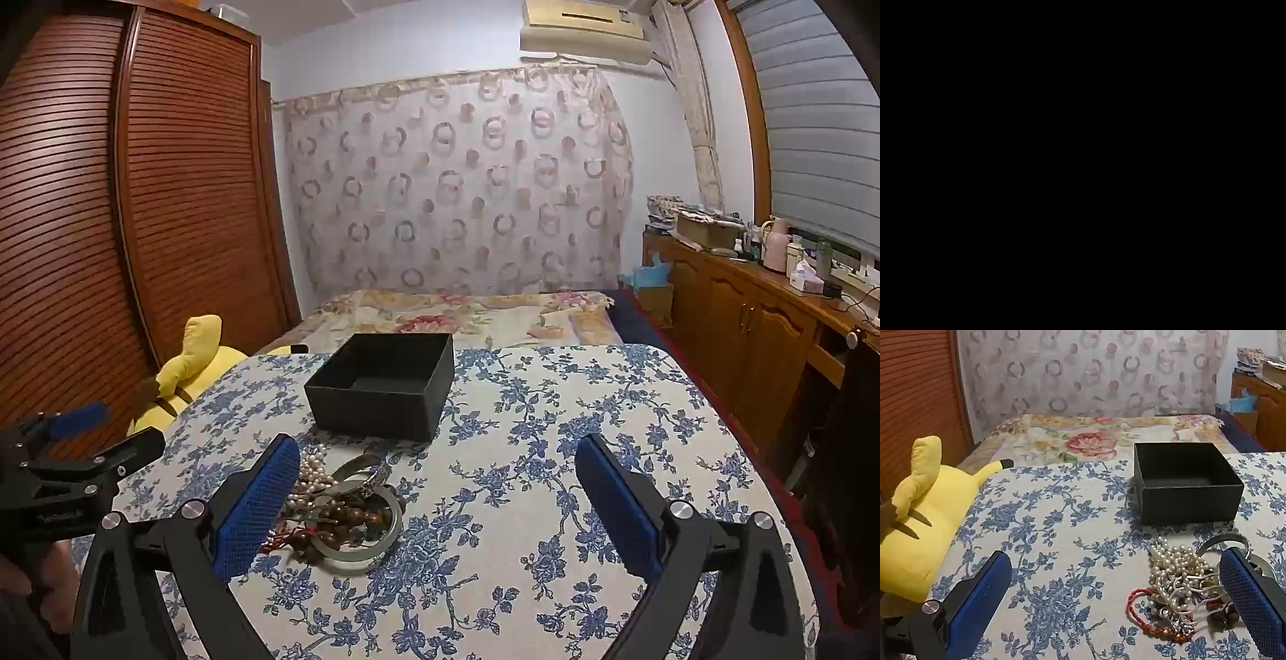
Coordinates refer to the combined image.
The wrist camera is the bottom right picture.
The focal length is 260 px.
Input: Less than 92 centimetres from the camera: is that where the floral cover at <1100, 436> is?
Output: no
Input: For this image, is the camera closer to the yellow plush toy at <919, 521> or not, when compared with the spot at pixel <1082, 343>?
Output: yes
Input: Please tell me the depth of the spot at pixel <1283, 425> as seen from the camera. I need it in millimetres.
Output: approximately 1335 millimetres
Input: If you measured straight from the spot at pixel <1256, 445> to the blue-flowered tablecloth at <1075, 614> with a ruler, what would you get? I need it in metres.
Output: approximately 1.266 metres
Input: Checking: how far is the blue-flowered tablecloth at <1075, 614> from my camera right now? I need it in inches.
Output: approximately 8.8 inches
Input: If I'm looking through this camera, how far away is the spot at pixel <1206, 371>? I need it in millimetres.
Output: approximately 1872 millimetres
